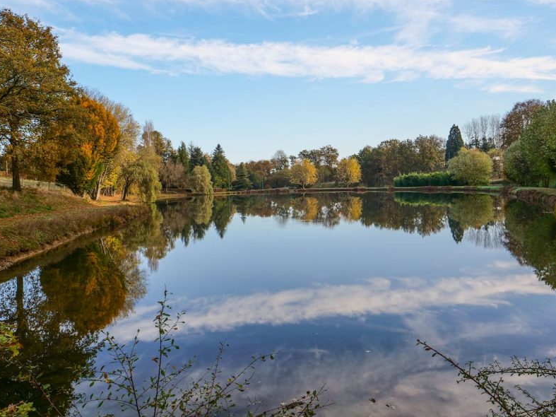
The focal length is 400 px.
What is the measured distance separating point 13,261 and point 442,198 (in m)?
48.1

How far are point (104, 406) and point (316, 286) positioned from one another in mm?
7219

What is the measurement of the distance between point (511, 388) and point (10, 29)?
75.9 feet

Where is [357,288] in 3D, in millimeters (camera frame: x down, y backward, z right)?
(2317, -11800, 2325)

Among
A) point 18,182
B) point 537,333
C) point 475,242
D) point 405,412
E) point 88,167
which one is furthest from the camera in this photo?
point 88,167

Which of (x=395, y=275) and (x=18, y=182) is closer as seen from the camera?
(x=395, y=275)

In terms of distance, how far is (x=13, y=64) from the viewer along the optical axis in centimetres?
1794

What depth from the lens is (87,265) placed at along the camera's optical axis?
15.6 m

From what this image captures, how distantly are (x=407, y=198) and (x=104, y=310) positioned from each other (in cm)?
4962

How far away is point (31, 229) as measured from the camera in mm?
18266

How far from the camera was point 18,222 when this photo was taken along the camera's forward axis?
62.6ft

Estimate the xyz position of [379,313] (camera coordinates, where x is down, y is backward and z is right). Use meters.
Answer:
(2.47, -9.53, 2.39)

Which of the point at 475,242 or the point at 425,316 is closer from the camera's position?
the point at 425,316

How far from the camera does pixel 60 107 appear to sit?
2130 centimetres

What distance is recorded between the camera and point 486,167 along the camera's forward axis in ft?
215

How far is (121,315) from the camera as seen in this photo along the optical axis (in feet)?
33.3

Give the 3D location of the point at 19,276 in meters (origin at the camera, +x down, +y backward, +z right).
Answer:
(2.28, -13.71, -8.69)

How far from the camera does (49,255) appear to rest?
1754cm

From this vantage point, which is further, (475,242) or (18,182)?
(18,182)

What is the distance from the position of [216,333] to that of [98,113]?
107ft

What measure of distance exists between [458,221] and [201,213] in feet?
76.9

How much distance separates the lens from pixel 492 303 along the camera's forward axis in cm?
998

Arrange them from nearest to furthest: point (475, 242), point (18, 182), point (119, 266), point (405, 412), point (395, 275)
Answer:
point (405, 412), point (395, 275), point (119, 266), point (475, 242), point (18, 182)
